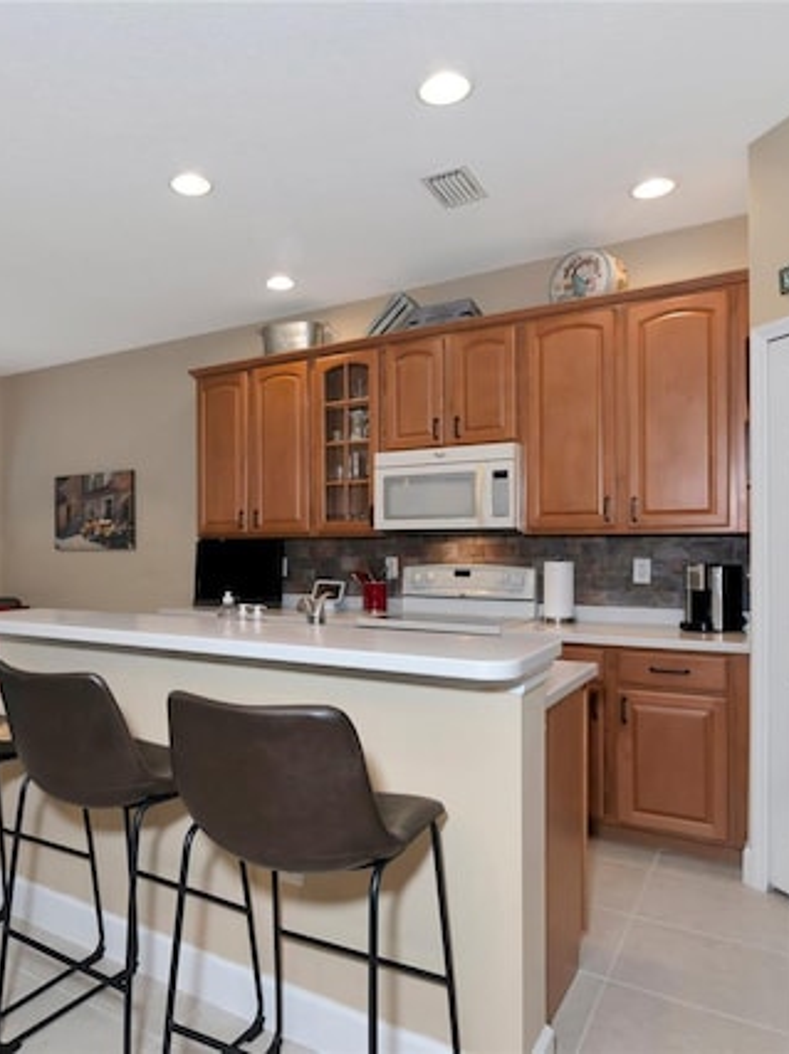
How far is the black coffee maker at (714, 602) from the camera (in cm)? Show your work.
Endpoints: (714, 563), (714, 632)
Real span ≈ 30.4 cm
Span in pixels = 632 − 563 = 69 px
Focal length ≈ 750 px
Depth = focal length × real span / span in pixels = 750 × 30.4 / 69 = 330.4 cm
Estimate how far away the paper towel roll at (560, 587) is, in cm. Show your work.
Endpoints: (558, 560), (559, 622)
Real span ≈ 31.1 cm
Span in pixels = √((559 − 558)² + (622 − 560)²) = 62 px
Depth = focal length × real span / span in pixels = 750 × 31.1 / 62 = 376.2 cm
